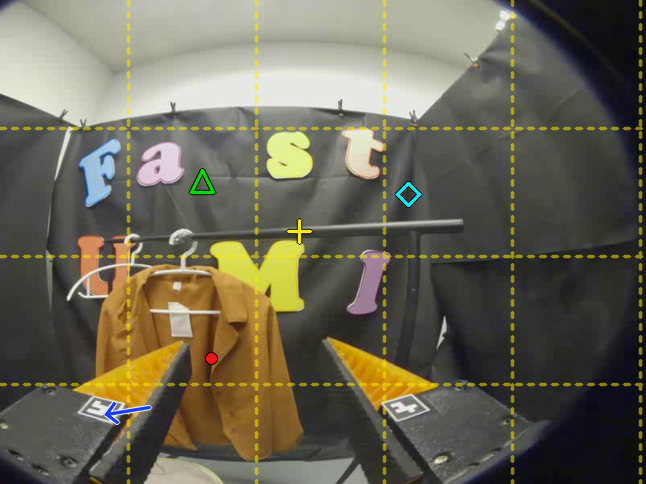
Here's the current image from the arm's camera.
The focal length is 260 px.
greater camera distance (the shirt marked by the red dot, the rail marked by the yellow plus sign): the shirt
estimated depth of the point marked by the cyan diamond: 121 cm
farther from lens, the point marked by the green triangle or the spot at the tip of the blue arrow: the point marked by the green triangle
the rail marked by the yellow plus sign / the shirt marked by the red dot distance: 39 cm
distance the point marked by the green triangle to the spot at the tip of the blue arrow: 111 cm
